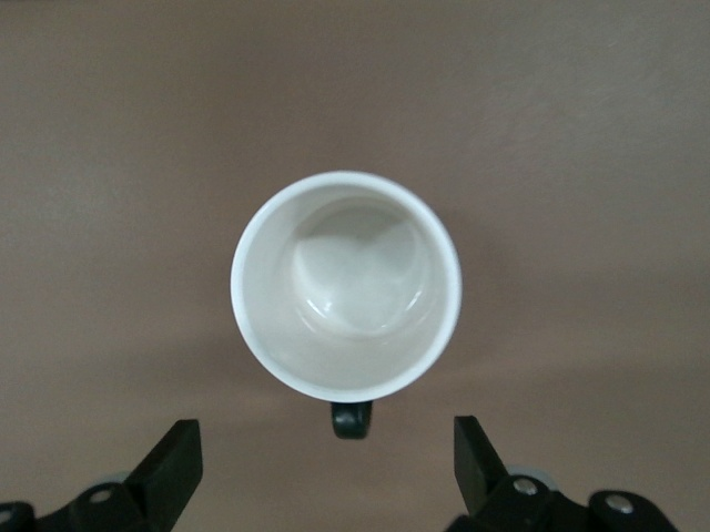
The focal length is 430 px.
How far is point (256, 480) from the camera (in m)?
0.27
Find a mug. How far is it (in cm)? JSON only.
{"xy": [345, 286], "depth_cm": 23.6}
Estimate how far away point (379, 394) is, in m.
0.19
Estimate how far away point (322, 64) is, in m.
0.24
